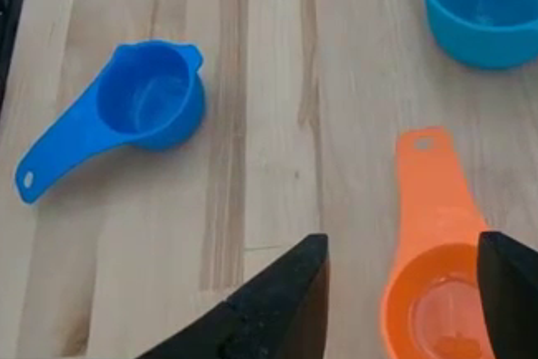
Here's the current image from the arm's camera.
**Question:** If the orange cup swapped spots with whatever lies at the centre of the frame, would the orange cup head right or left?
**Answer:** Left.

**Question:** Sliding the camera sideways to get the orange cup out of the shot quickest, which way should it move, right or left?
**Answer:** Left.

